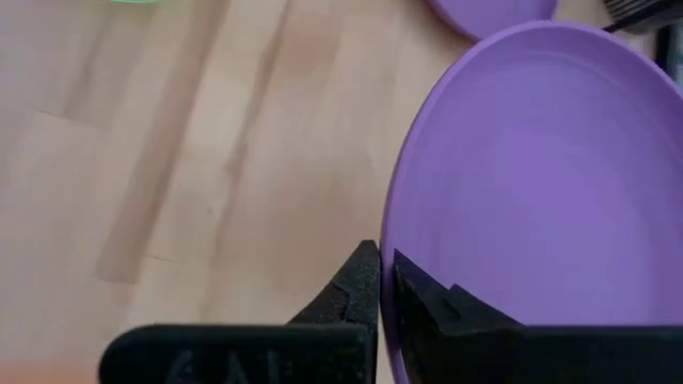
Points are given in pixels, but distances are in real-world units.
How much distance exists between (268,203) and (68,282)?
14.1cm

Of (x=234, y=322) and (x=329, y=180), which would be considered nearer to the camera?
(x=234, y=322)

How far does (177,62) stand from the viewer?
25.9 centimetres

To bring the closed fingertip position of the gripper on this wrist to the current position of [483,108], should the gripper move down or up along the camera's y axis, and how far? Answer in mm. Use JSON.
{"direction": "up", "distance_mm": 52}

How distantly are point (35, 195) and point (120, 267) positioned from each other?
0.227 feet

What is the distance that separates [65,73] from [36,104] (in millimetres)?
27

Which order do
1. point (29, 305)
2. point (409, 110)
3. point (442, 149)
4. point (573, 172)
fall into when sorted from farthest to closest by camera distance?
1. point (409, 110)
2. point (29, 305)
3. point (573, 172)
4. point (442, 149)

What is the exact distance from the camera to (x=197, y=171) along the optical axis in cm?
26.0

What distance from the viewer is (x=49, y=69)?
23.1 cm

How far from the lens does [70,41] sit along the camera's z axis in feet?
0.77

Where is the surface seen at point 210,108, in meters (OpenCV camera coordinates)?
(-0.101, -0.066, 0.266)

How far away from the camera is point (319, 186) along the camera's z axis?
29.3 centimetres

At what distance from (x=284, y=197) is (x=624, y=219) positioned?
0.708ft

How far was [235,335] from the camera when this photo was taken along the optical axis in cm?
3.6

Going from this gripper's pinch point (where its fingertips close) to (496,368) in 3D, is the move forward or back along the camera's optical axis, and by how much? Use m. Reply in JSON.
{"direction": "back", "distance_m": 0.069}

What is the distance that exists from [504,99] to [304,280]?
20.5 centimetres

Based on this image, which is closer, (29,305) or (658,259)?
(658,259)

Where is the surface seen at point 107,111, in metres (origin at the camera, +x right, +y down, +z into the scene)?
(-0.165, -0.058, 0.241)

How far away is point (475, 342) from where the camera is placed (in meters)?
0.04

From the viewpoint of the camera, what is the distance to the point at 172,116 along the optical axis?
0.26 meters

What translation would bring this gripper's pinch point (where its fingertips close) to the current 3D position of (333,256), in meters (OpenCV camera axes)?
(-0.018, 0.034, 0.184)

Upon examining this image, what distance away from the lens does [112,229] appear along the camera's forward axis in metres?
0.24

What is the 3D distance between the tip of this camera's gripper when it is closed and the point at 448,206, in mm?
38

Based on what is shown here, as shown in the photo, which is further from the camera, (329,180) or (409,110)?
(409,110)

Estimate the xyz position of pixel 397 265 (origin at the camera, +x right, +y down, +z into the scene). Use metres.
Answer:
(0.014, 0.018, 0.087)

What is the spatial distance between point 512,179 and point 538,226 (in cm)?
2.3

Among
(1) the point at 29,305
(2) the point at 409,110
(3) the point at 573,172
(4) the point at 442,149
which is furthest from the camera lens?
(2) the point at 409,110
